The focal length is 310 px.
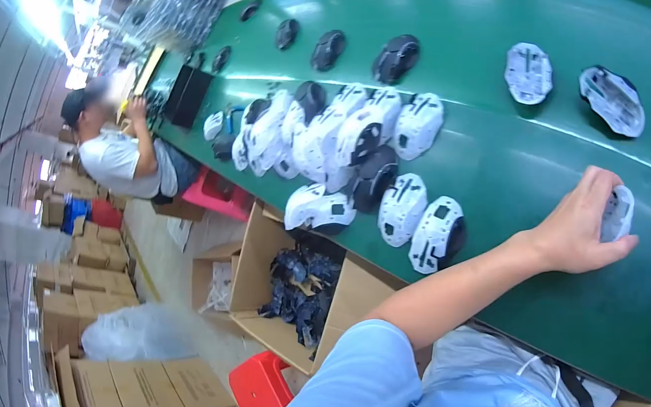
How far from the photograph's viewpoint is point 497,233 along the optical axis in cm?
38.9

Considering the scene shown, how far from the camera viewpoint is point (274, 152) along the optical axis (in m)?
0.633

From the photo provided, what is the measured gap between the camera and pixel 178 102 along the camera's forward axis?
0.992 metres

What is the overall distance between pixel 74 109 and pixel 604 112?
5.650ft

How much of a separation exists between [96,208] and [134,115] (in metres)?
3.192

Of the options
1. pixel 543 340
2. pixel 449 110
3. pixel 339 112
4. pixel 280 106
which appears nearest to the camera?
pixel 543 340

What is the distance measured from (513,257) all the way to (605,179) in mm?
143

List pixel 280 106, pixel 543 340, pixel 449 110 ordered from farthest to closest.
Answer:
1. pixel 280 106
2. pixel 449 110
3. pixel 543 340

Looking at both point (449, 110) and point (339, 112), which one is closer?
point (449, 110)

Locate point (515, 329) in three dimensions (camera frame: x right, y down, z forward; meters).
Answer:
(0.272, 0.182, 0.349)

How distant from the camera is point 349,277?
0.634 meters

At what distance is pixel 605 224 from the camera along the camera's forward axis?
0.255 metres

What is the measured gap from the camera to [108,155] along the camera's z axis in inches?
41.70

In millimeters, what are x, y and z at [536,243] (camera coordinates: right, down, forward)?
(227, 43, 270)

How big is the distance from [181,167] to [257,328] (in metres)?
0.917

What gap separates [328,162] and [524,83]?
0.364 meters

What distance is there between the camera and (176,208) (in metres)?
2.029

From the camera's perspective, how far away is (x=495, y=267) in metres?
0.294

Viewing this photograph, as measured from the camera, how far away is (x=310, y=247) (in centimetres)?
94.0

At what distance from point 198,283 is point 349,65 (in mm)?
1575

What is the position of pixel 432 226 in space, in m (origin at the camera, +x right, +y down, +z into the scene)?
(0.154, 0.033, 0.420)

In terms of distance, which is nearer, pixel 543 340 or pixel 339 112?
pixel 543 340

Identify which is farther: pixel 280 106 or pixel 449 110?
pixel 280 106
